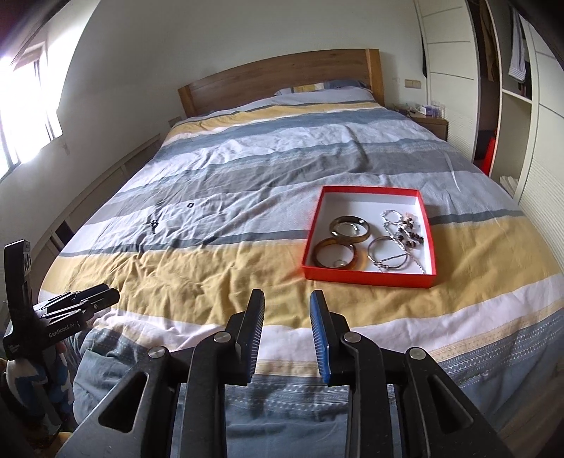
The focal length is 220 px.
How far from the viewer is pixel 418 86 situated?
4.496 feet

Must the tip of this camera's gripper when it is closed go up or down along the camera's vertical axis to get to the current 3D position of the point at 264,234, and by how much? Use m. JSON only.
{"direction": "up", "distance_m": 0.048}

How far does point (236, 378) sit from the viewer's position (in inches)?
2.37

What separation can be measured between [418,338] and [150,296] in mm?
449

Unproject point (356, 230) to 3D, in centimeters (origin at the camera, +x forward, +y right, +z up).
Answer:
(38.8, 12.7, 1.8)

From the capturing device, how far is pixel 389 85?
1.43 m

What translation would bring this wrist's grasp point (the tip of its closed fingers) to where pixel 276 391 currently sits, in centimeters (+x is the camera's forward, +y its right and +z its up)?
(8.5, -1.4, -14.4)

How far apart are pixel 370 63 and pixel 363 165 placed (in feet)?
5.10

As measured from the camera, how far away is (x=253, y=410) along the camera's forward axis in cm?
20.6

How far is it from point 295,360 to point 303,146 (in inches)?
27.69

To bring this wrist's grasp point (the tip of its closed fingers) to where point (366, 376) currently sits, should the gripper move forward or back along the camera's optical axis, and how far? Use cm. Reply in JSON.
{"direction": "back", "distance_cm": 7.1}

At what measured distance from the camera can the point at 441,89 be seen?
3.719ft

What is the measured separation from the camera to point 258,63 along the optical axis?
4.591ft

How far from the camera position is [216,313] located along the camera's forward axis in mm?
308

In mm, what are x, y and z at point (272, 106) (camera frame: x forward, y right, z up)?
(1367, -107, 978)

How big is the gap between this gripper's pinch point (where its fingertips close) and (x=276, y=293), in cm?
19.9

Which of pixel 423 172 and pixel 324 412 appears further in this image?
pixel 423 172

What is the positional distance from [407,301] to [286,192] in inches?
14.36

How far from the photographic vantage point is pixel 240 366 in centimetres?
6.3

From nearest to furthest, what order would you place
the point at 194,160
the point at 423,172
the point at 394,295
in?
1. the point at 394,295
2. the point at 423,172
3. the point at 194,160

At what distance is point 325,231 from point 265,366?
0.26 m

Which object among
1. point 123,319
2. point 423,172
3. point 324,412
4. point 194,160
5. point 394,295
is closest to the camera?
point 324,412

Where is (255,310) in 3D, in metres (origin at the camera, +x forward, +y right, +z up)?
(0.097, -0.015, -0.033)

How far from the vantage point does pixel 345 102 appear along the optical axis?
1.30 meters

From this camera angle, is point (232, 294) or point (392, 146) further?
point (392, 146)

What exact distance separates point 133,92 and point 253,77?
50.24 inches

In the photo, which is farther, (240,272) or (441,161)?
(441,161)
